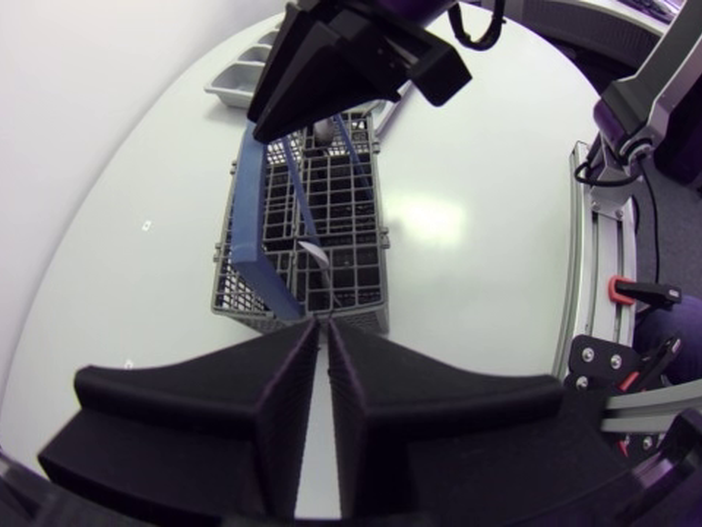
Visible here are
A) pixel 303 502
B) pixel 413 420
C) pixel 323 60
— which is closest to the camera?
pixel 413 420

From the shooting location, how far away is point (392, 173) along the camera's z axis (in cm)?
43.6

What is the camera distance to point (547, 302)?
1.102ft

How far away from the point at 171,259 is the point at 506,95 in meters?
0.60

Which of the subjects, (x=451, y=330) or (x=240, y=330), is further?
(x=240, y=330)

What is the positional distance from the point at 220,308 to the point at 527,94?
0.57m

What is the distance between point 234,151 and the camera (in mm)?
506

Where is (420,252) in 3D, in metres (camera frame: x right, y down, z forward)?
(0.082, -0.012, 0.386)

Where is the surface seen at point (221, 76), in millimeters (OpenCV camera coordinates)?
(-247, -358, 532)

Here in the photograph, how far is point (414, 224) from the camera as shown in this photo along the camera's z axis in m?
0.40

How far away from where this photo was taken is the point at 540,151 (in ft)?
1.36

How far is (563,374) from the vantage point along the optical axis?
0.27 meters

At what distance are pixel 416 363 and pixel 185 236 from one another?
471mm

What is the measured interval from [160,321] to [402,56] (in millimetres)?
438

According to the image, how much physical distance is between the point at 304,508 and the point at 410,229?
35.0 cm

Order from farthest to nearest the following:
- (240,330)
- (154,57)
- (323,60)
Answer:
1. (154,57)
2. (240,330)
3. (323,60)

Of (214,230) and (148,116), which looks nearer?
(214,230)

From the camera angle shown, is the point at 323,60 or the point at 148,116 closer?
the point at 323,60

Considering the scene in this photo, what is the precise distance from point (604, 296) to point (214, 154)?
0.61 metres

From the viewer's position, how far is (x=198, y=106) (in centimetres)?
58.7

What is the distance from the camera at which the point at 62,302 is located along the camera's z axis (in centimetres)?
44.8

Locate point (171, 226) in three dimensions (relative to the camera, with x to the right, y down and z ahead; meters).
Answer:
(-0.281, -0.055, 0.465)

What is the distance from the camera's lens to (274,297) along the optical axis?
21.4 cm
